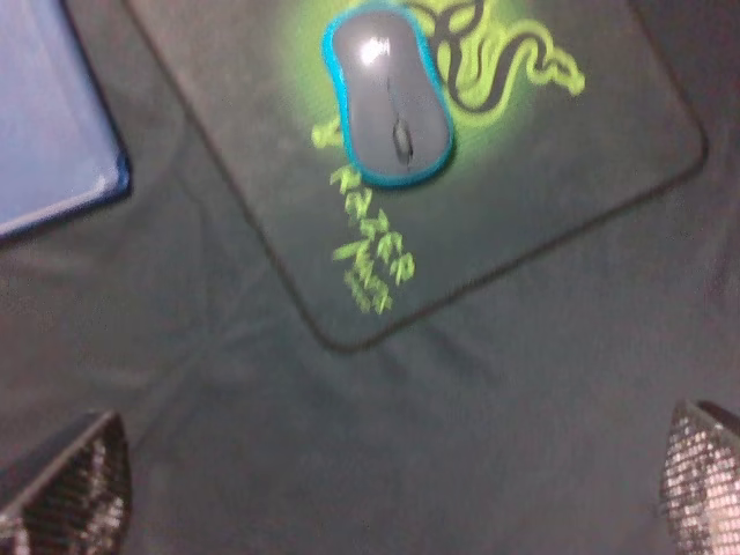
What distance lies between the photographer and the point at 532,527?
0.394m

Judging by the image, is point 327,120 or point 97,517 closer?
point 97,517

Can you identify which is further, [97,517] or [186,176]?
[186,176]

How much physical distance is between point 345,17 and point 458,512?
10.86 inches

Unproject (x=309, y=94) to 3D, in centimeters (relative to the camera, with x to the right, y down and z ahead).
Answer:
(-3.3, -10.4, 39.0)

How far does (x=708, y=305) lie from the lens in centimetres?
39.9

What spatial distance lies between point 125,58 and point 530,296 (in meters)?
0.262

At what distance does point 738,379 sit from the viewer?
39.9cm

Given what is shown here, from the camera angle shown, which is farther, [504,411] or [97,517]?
[504,411]

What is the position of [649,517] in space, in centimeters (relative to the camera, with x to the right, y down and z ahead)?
(15.8, 13.3, 39.6)

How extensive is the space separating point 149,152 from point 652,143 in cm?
28.2

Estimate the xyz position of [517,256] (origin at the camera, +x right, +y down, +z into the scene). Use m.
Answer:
(0.085, -0.014, 0.393)

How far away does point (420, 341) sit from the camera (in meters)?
0.394

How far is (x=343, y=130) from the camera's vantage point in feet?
1.205

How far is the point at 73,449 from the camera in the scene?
0.105 meters

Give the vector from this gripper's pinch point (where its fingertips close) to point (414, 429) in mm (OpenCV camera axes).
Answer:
(22, 53, 273)

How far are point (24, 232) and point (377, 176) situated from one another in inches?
7.78

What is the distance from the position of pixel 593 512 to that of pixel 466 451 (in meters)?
0.079

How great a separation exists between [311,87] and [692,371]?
26.8 centimetres

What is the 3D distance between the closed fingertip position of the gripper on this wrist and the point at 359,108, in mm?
268

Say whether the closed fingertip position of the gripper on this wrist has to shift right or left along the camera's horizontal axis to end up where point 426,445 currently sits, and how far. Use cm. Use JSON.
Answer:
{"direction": "right", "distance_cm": 2.8}

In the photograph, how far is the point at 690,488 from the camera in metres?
0.116

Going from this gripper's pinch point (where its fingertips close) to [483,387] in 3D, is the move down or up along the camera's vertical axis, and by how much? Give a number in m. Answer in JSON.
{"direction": "down", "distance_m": 0.030}

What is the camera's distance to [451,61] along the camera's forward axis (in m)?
0.392

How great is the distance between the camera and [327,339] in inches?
15.40
